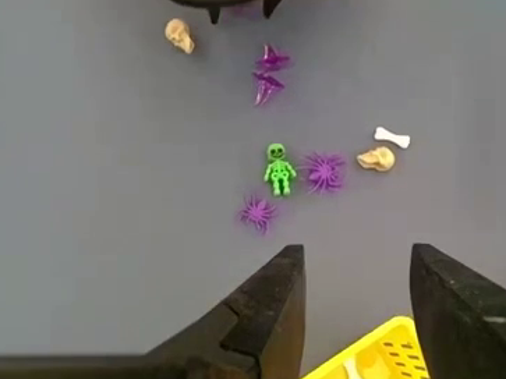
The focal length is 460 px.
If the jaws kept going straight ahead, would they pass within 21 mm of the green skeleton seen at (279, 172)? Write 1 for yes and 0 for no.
0
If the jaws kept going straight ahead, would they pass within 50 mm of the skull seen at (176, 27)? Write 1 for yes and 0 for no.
0
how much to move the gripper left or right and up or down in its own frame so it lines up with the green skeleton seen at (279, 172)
left 37 mm / down 37 mm
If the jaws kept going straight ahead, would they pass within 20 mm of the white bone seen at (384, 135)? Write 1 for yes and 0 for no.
0
